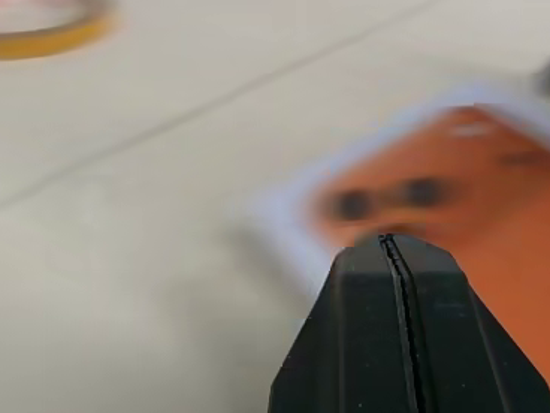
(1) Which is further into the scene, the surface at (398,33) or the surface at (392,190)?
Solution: The surface at (398,33).
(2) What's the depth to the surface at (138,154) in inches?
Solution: 9.7 in.
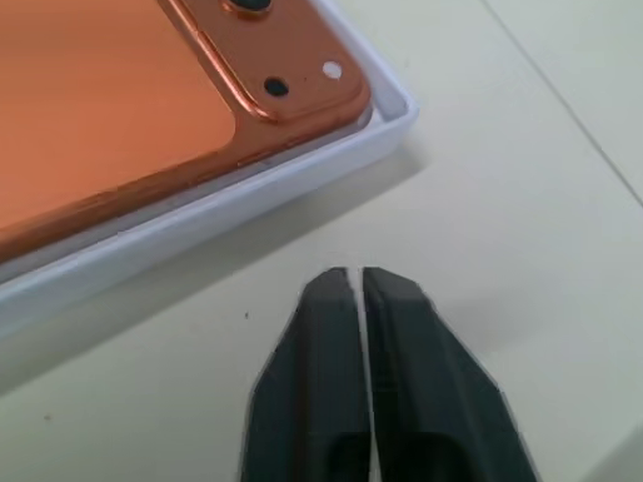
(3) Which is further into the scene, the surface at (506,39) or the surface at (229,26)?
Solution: The surface at (506,39).
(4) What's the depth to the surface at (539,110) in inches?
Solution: 8.4 in.
